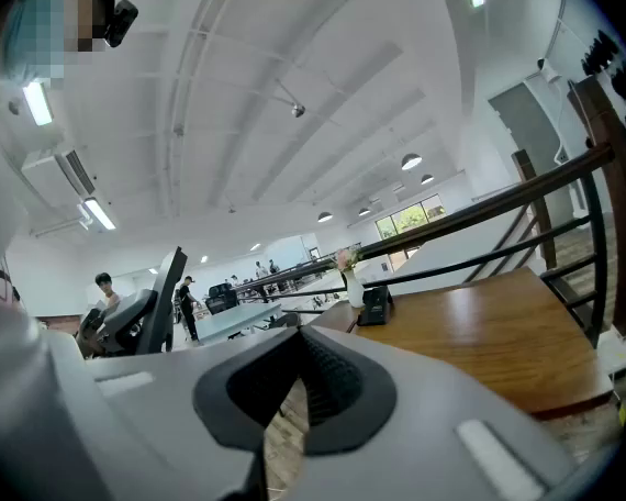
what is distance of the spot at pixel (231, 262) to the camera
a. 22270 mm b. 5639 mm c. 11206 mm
b. 5639 mm
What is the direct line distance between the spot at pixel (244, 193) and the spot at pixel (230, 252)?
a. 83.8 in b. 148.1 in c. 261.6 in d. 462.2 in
a. 83.8 in
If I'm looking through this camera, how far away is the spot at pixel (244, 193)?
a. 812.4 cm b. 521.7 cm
b. 521.7 cm
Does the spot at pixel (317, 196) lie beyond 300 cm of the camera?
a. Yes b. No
a. Yes
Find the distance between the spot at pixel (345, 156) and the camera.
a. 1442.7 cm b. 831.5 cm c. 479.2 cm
c. 479.2 cm
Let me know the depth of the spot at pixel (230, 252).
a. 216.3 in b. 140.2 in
a. 216.3 in
